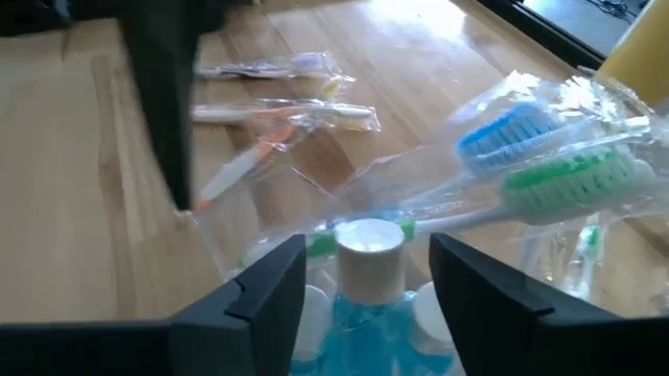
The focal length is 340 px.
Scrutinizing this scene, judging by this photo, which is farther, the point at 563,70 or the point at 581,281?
the point at 563,70

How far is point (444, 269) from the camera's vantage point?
0.302ft

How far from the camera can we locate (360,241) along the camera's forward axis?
0.095 m

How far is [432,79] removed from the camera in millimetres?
367

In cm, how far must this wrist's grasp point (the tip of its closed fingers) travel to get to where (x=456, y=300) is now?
3.2

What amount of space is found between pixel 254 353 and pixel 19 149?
32.9 centimetres

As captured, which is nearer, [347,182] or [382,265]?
[382,265]

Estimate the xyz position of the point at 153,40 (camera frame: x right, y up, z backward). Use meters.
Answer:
(-0.044, 0.035, -0.079)

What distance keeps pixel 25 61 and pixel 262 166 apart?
11.30 inches

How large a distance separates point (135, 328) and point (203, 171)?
0.830 feet

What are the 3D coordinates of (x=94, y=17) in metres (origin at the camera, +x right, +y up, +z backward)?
(-0.290, 0.201, -0.392)

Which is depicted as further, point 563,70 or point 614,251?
point 563,70

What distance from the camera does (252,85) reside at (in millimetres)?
340

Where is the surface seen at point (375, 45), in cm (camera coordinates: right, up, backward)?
(4.1, 17.0, -40.2)

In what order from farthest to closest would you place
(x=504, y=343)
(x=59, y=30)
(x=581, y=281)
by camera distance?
(x=59, y=30) → (x=581, y=281) → (x=504, y=343)

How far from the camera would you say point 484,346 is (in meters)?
0.073

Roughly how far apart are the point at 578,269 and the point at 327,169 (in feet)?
0.644

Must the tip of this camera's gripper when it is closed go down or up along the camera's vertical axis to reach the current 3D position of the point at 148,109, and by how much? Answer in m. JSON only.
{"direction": "up", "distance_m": 0.037}

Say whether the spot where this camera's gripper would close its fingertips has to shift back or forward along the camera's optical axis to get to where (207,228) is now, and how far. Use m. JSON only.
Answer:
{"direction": "forward", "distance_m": 0.129}

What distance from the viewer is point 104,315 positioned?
0.651ft

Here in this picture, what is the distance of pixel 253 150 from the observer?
0.283m

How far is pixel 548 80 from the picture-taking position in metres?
0.380

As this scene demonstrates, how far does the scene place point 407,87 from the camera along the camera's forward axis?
356 millimetres

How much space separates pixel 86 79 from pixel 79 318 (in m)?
0.245

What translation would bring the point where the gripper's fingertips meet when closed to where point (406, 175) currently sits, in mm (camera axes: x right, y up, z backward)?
(43, 28, -171)

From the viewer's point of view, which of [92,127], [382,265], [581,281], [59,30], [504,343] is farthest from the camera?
[59,30]

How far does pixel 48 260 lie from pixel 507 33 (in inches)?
20.91
